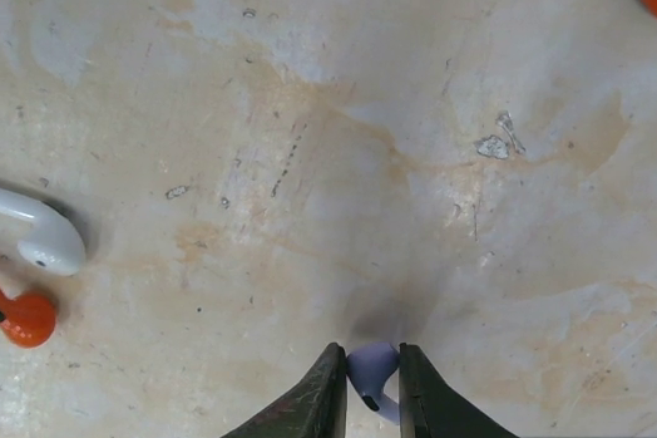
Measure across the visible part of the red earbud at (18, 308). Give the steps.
Real size: about 1.4 cm
Opposite edges: (8, 338), (25, 291)
Size in the image = sqrt((25 - 8)^2 + (338 - 291)^2) = 50 px
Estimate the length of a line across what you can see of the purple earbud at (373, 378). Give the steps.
Real size: about 2.0 cm
Opposite edges: (373, 343), (373, 411)
Size in the image = 411 - 343 = 68 px
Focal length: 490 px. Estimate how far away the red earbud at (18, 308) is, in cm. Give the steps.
Distance = focal length * real size / size in the image = 490 * 1.4 / 50 = 13.7 cm
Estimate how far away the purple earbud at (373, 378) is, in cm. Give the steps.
Distance = focal length * real size / size in the image = 490 * 2.0 / 68 = 14.4 cm
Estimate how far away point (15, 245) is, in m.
0.138
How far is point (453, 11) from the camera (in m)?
0.115
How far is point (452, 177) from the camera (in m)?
0.132
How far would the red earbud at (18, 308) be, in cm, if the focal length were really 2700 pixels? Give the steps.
Distance = focal length * real size / size in the image = 2700 * 1.4 / 50 = 75.6 cm
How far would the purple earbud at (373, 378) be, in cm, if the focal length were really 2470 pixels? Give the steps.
Distance = focal length * real size / size in the image = 2470 * 2.0 / 68 = 72.6 cm
